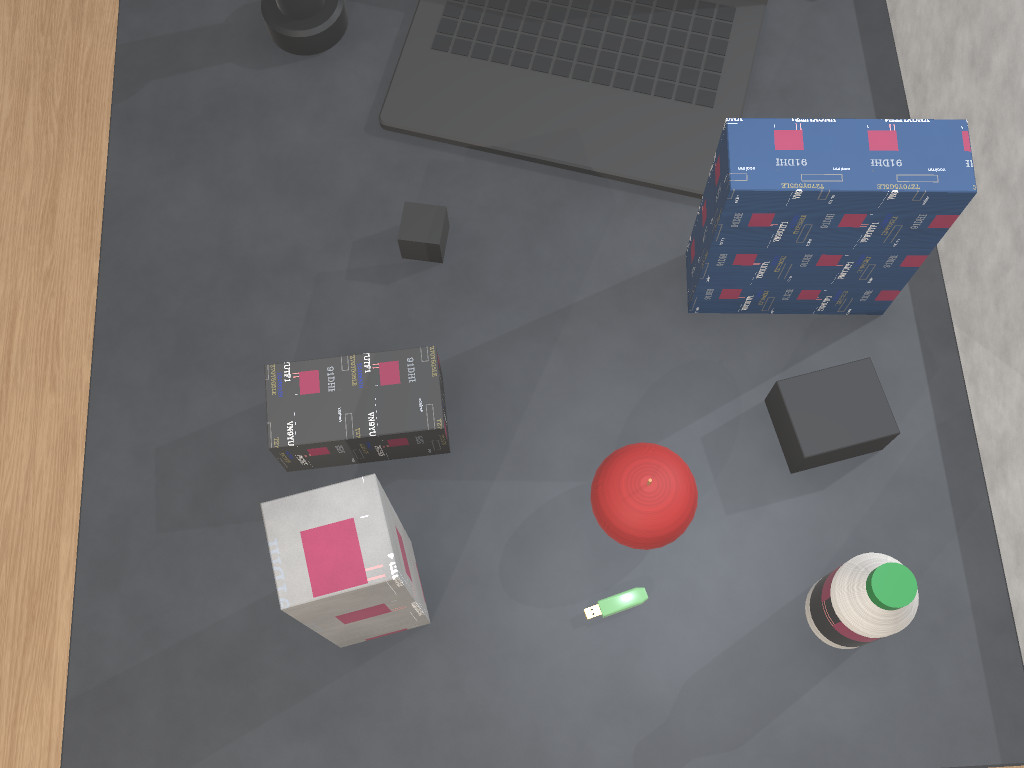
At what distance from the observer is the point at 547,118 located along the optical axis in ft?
3.204

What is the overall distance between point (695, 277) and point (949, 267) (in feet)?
3.557

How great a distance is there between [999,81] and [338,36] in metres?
1.045

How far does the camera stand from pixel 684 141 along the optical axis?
966mm

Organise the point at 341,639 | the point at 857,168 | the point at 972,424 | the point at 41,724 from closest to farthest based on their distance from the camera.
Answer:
1. the point at 857,168
2. the point at 341,639
3. the point at 972,424
4. the point at 41,724

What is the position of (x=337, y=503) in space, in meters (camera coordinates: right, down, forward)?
(-0.105, 0.072, 0.656)

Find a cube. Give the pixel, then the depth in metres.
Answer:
(423, 232), 0.914 metres

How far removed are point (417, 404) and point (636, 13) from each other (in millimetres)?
445

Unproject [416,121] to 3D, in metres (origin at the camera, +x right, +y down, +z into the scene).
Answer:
(-0.086, -0.235, 0.978)

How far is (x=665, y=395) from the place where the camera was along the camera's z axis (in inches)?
35.45

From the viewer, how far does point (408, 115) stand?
3.216 ft

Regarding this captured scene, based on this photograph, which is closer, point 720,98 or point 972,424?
point 972,424

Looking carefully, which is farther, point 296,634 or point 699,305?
point 699,305

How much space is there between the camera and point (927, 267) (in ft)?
3.067

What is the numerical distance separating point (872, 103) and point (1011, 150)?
69.1 centimetres

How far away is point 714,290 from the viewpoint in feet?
2.886

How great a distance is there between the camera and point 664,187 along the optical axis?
3.136 feet

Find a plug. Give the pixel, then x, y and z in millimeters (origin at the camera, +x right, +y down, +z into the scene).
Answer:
(617, 603), at (81, 168, 834)

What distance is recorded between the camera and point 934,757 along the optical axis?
803 mm
